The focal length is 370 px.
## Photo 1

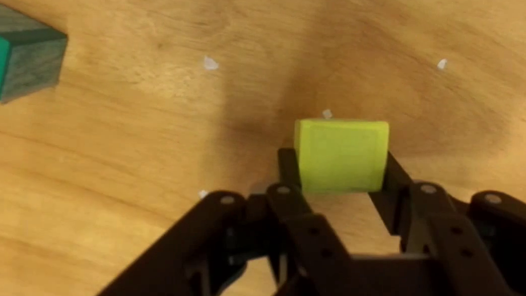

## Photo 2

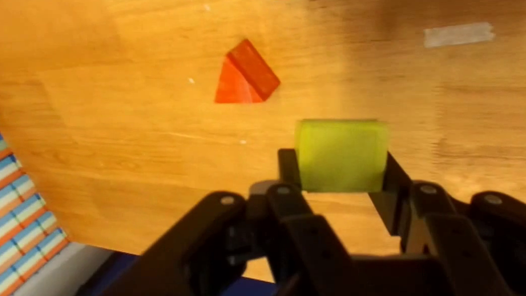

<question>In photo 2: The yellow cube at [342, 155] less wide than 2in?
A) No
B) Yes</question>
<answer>B</answer>
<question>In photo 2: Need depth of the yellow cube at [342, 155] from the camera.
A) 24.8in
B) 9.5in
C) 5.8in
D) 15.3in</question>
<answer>C</answer>
